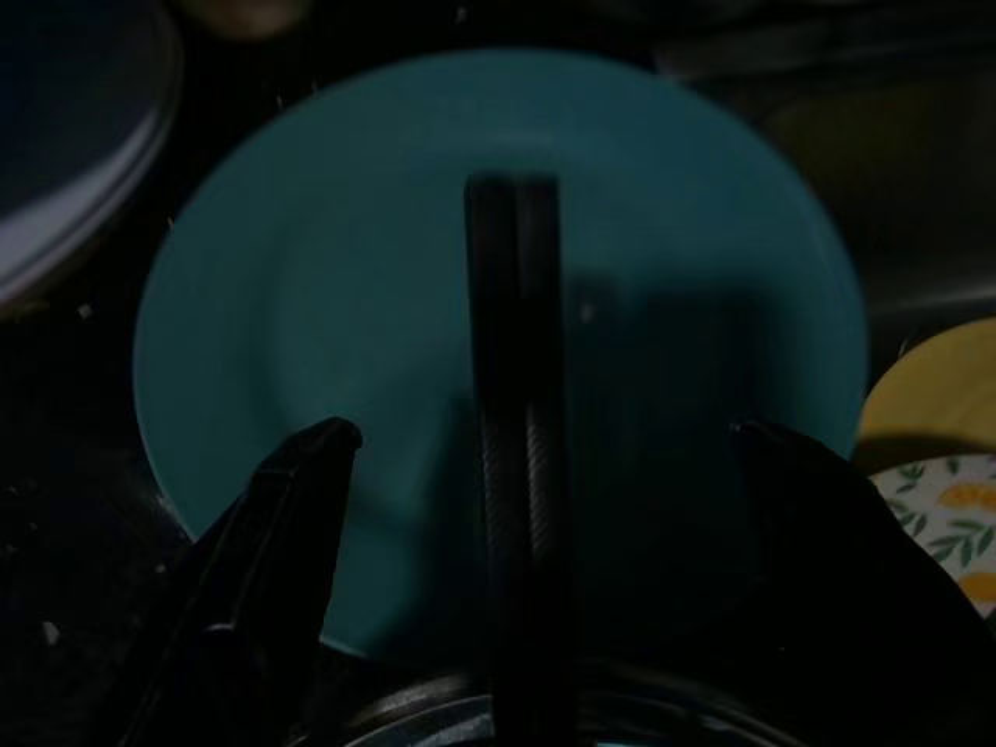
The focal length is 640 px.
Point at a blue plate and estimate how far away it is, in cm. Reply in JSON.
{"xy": [374, 280], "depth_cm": 20.8}
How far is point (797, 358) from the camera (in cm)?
18.1
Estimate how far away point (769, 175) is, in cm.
20.5
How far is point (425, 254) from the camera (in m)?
0.212
